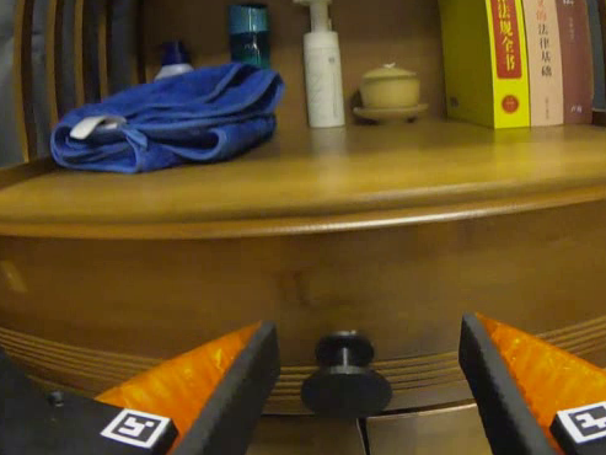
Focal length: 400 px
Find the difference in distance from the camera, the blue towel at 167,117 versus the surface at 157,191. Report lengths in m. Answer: 0.072 metres.
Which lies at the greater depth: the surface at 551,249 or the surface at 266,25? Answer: The surface at 266,25.
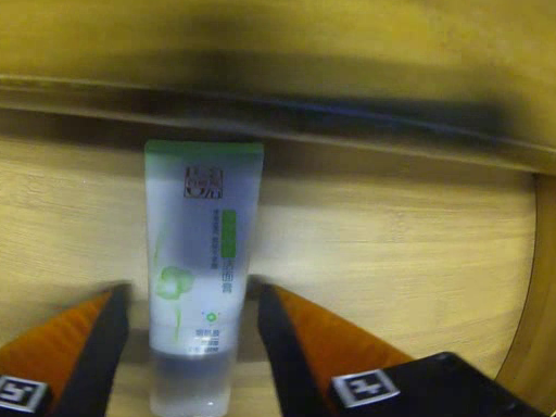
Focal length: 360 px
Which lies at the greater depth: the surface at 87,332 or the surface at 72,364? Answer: The surface at 87,332.
